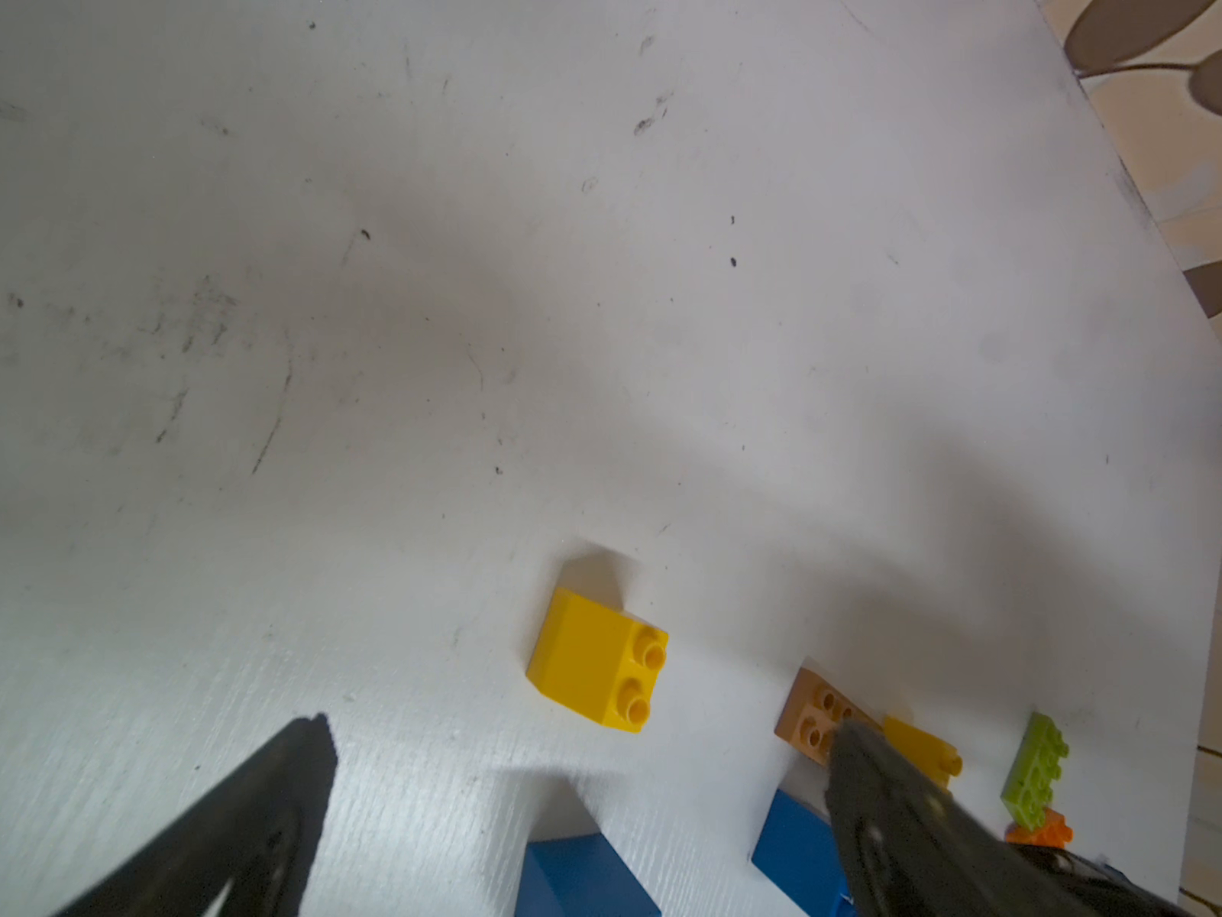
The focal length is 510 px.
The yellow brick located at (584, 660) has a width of 0.04 m.
